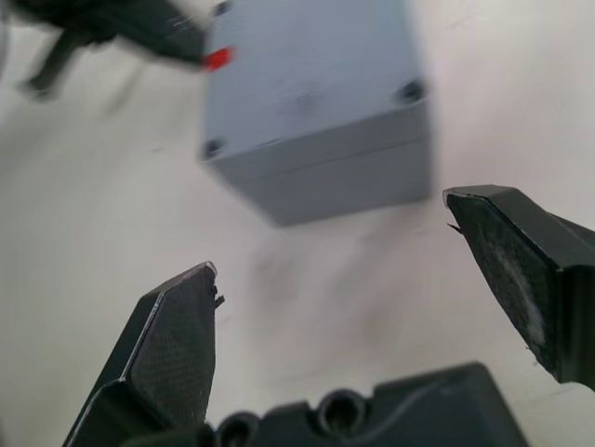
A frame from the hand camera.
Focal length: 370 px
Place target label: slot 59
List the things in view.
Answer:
Grey box, black gripper, dark object with red part, pale surface
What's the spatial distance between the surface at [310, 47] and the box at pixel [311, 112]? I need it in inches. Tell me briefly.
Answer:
roughly 1.1 inches
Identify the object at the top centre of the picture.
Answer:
It is a grey box with dark screw holes at its corners.
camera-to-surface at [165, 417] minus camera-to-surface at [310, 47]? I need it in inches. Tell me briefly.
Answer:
That's about -2.0 inches.
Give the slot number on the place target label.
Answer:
The place target is slot 59.
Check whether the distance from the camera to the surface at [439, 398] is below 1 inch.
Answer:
No.
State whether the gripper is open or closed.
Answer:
Open
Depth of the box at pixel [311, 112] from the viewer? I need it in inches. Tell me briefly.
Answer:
I'd estimate 4.1 inches.
